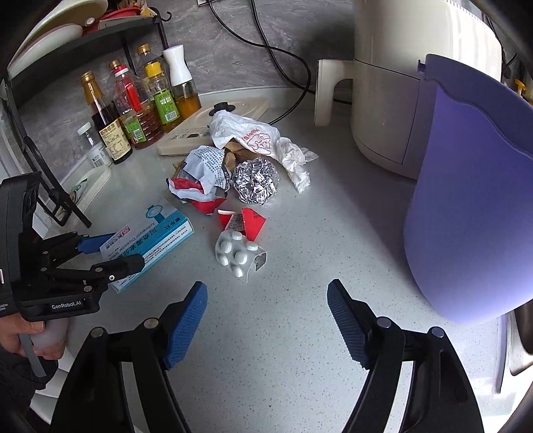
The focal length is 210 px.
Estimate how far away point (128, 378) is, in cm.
11.6
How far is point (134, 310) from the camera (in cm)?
16.1
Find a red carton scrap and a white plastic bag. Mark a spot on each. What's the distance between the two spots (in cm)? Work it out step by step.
Red carton scrap: at (249, 221), depth: about 18.2 cm
White plastic bag: at (260, 137), depth: about 22.7 cm
Difference across the image: about 10.2 cm
Depth difference = 22.7 - 18.2 = 4.5 cm
Straight-line distance = sqrt(difference across the image^2 + depth difference^2) = sqrt(10.2^2 + 4.5^2) = 11.1 cm
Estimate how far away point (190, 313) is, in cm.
8.7
